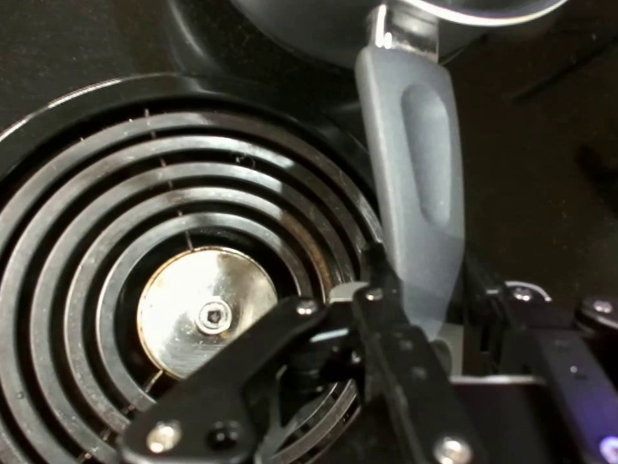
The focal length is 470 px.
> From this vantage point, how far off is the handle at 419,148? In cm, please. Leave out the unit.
16.5
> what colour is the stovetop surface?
Black
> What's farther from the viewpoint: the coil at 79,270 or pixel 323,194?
pixel 323,194
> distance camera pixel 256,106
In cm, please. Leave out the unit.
23.5
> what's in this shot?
A black gripper is at the grey handle of a pan, next to an electric coil burner on a black stovetop.
